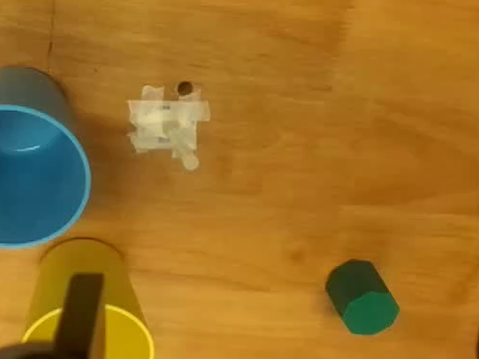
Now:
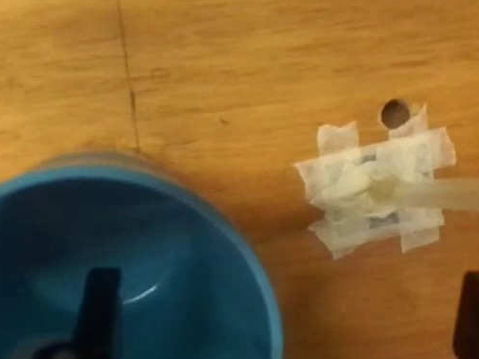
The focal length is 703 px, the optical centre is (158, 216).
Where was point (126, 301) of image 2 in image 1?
[22, 149]
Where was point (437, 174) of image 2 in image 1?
[198, 123]
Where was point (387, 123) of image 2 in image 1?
[180, 92]
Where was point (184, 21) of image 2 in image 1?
[87, 14]
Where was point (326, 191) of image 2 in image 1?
[140, 118]
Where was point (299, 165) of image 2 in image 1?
[129, 101]
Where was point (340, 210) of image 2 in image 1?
[145, 129]
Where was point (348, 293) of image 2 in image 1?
[140, 171]
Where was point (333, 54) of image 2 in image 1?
[160, 51]
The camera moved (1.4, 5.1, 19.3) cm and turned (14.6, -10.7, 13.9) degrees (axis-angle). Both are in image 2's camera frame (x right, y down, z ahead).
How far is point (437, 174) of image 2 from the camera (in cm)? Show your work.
Match in image 1: (198, 123)
Lens distortion: small
With the camera's turn undone = (198, 123) rotated by (-14.6, 10.7, -13.9) degrees = (329, 278)
Parallax in x = 329 - 437 = -108 px
Pixels from centre = 329 - 158 = 171 px
Depth = (focal length × move right - pixels from centre × move ahead) / parallax = (703 × 1.4 - 171 × 19.3) / (-108) = (984.2 - 3300.3) / (-108) = -2316.1 / (-108) = 21.4 cm
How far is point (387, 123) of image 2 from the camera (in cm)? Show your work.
Match in image 1: (180, 92)
Lens distortion: small
With the camera's turn undone = (180, 92) rotated by (-14.6, 10.7, -13.9) degrees = (303, 253)
Parallax in y = 253 - 123 = 130 px
Pixels from centre = 253 - 216 = 37 px
Depth = (focal length × move down - pixels from centre × move ahead) / parallax = (703 × 5.1 - 37 × 19.3) / 130 = (3585.3 - 714.1) / 130 = 2871.2 / 130 = 22.1 cm
